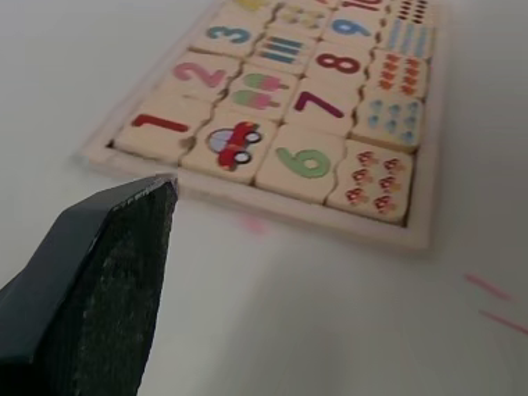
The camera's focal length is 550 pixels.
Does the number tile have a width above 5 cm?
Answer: no
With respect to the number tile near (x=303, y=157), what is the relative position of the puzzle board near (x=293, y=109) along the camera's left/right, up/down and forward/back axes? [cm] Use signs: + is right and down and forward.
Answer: -0.4, -1.9, 2.2
